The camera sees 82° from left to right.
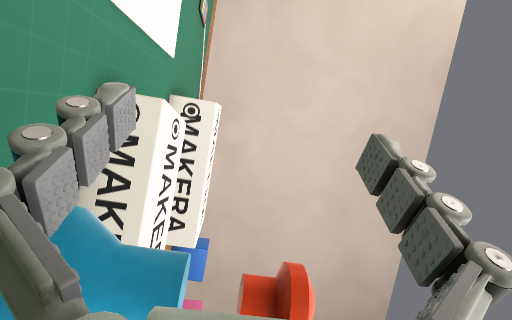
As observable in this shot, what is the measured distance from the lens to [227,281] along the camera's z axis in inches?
78.44

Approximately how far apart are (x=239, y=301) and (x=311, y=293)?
0.112 feet

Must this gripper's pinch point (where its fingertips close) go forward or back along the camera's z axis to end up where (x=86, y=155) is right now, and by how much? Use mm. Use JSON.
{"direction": "back", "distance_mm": 48}

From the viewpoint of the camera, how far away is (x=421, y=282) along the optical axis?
102 millimetres

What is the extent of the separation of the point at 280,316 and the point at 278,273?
0.02 meters

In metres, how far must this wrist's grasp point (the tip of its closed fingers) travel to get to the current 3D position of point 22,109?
0.23

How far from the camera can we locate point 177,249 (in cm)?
132.1

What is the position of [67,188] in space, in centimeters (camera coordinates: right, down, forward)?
(-5.8, 0.9, 9.1)

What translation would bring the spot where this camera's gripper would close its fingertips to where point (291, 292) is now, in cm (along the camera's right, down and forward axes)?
(1.6, 7.2, -2.2)

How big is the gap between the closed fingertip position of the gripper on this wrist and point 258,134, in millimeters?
1719

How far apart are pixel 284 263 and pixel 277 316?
24 mm

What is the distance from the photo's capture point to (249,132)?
1.86m

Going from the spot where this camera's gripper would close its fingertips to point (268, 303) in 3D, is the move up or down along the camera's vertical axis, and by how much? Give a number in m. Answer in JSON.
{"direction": "down", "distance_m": 0.079}

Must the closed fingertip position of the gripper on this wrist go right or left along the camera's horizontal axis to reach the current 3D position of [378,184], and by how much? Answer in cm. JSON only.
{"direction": "right", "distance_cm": 5.8}

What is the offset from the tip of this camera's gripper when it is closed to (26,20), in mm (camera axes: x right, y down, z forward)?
(-190, -100, 95)

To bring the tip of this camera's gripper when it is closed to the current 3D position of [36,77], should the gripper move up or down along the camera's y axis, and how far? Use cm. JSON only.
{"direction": "up", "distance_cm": 6.0}

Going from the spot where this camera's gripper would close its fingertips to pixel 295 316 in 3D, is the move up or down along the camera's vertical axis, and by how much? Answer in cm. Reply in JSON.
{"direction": "down", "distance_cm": 8.1}

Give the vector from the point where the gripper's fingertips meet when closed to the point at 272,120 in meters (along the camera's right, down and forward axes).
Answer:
(0.104, -0.233, 1.706)

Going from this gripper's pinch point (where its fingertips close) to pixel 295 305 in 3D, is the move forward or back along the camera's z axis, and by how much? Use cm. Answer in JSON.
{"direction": "back", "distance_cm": 2.4}

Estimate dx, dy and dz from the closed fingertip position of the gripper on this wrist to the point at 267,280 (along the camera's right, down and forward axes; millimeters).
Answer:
(6, 72, -10)
